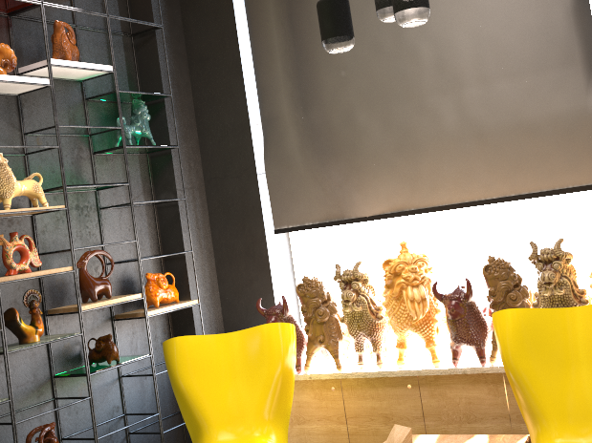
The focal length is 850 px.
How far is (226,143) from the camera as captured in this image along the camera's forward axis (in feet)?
18.5

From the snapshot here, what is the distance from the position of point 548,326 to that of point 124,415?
2.81 meters

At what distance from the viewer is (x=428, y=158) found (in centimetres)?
488

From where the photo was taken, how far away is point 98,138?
523cm

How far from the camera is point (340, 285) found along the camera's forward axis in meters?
4.52

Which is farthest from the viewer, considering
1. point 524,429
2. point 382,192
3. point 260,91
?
point 260,91

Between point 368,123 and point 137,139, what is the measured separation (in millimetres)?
1484

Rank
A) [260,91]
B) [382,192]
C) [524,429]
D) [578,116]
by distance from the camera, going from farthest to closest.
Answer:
[260,91], [382,192], [578,116], [524,429]

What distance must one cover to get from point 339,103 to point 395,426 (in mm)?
2190

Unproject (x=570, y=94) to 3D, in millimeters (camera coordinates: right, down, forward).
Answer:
(1466, -675, 4430)

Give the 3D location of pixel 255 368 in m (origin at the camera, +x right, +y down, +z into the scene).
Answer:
(-0.19, 0.70, 4.10)

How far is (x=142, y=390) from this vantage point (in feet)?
17.4

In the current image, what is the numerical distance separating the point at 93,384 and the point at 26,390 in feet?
1.56

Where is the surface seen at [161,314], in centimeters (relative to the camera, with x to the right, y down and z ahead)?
(-80, 55, 512)

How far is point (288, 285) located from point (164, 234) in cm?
88

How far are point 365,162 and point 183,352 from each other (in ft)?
5.48

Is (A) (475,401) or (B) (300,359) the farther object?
(B) (300,359)

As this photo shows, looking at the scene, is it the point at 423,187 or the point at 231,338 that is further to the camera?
the point at 423,187

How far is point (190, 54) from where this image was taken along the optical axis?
226 inches

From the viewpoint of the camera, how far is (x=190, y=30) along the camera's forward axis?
18.8 ft

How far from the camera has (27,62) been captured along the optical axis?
482cm

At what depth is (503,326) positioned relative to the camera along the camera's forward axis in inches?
133

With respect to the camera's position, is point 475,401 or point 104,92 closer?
point 475,401
